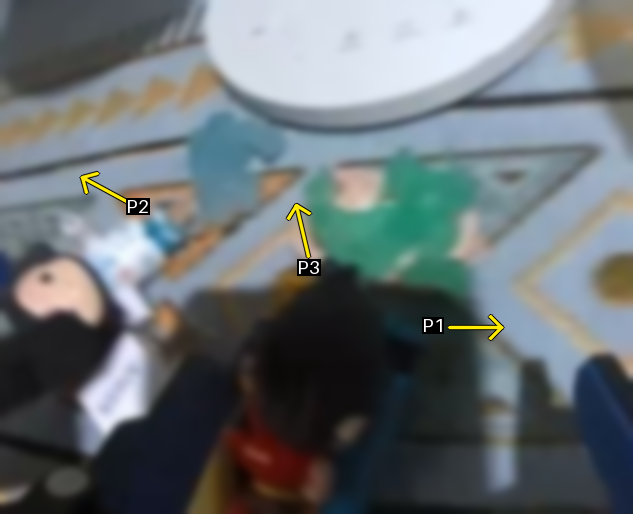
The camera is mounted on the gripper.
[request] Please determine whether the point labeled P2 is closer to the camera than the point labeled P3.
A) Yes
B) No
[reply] B)
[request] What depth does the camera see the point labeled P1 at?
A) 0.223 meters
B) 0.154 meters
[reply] B)
